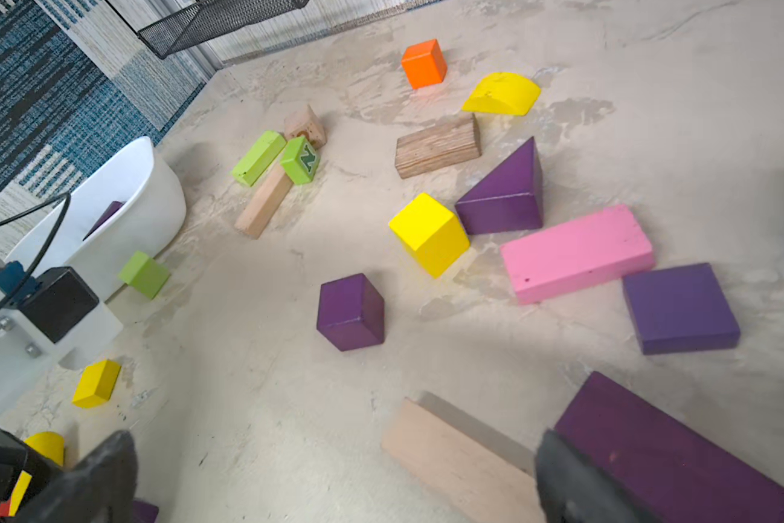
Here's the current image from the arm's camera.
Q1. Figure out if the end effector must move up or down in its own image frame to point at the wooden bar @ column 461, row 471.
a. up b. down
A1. b

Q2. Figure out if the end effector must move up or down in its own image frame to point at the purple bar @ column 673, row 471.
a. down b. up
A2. a

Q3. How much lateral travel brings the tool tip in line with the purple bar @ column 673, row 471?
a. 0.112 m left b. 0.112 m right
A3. b

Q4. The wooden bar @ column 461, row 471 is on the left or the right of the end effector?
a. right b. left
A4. a

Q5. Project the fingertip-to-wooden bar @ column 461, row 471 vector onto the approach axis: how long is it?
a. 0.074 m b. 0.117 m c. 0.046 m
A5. c

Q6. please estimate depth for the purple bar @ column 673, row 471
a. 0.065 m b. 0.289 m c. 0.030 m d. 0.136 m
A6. d

